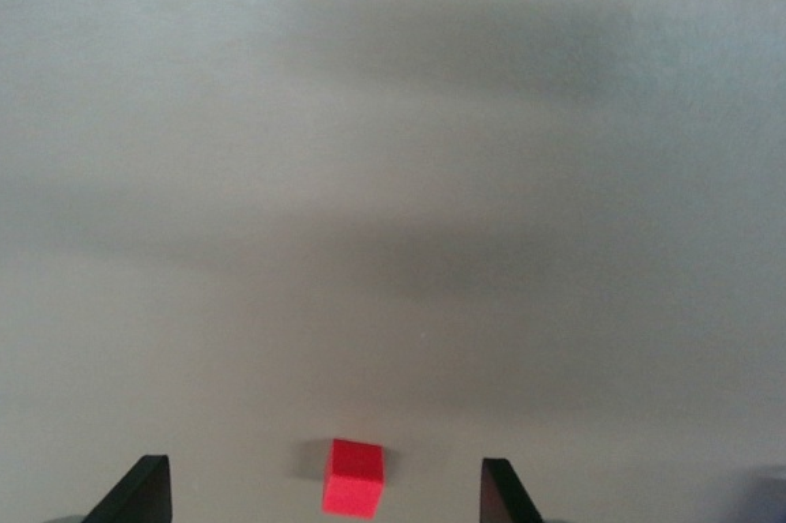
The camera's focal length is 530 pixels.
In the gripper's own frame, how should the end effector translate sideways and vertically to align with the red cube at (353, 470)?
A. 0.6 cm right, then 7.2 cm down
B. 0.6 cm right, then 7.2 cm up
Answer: A
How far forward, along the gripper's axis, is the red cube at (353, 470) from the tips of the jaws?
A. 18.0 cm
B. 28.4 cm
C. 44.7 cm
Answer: A
